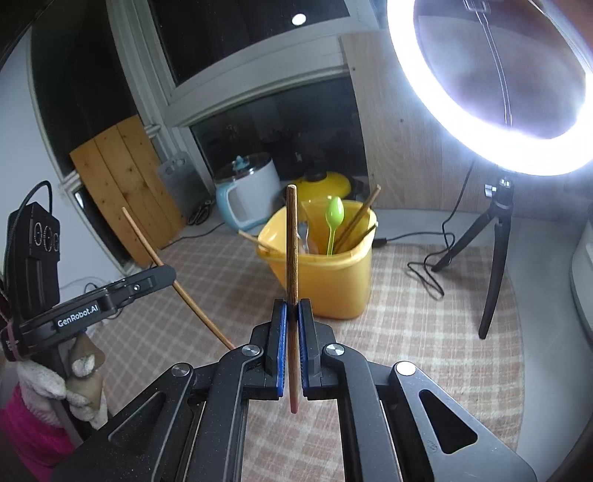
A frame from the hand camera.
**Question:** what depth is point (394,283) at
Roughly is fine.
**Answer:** 34 centimetres.

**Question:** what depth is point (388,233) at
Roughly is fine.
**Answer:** 44 centimetres.

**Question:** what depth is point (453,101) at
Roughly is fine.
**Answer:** 16 centimetres.

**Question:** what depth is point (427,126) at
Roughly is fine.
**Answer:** 35 centimetres.

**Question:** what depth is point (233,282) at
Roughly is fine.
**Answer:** 45 centimetres.

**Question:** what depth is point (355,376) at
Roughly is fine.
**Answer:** 6 centimetres.

